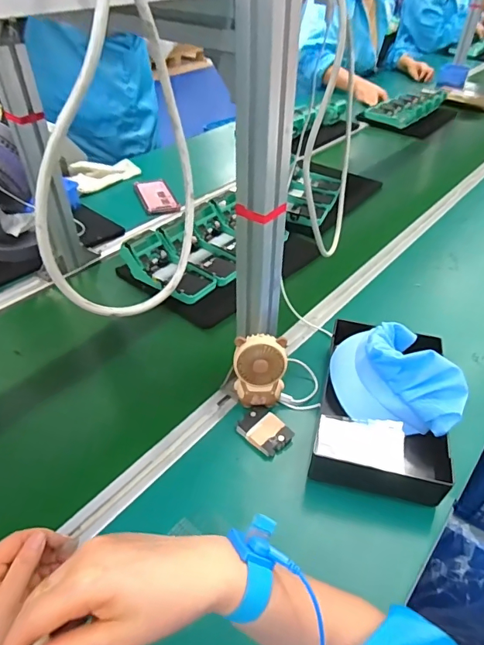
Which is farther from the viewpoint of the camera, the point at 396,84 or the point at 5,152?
the point at 396,84

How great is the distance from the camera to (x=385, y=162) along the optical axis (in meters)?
1.62

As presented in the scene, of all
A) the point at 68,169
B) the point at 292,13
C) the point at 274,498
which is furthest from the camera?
the point at 68,169

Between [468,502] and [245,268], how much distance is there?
47.37 inches

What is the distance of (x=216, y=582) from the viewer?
261 millimetres

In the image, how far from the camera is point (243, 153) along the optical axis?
1.592 ft

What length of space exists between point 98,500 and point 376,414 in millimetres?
375

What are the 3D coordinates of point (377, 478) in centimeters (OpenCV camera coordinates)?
(17.3, 20.0, 53.9)

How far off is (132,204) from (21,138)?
17.14 inches

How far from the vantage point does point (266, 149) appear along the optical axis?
1.514 ft

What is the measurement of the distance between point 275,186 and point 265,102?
0.276 ft

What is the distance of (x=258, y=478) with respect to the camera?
555 millimetres

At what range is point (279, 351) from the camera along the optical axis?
58.6 cm

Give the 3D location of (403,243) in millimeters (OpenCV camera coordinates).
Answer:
(366, -172, 1015)

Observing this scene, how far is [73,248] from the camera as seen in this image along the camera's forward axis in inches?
36.37

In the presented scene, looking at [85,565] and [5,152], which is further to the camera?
[5,152]

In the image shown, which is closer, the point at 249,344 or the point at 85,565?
the point at 85,565

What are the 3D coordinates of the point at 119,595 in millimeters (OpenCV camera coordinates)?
(-70, 156, 241)

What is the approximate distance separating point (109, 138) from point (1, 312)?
0.91 meters

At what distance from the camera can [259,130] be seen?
1.486ft

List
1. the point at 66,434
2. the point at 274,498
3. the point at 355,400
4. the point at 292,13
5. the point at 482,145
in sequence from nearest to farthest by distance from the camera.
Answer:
the point at 292,13 → the point at 274,498 → the point at 355,400 → the point at 66,434 → the point at 482,145

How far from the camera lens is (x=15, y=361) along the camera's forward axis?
2.479 ft

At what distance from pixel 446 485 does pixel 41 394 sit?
22.45 inches
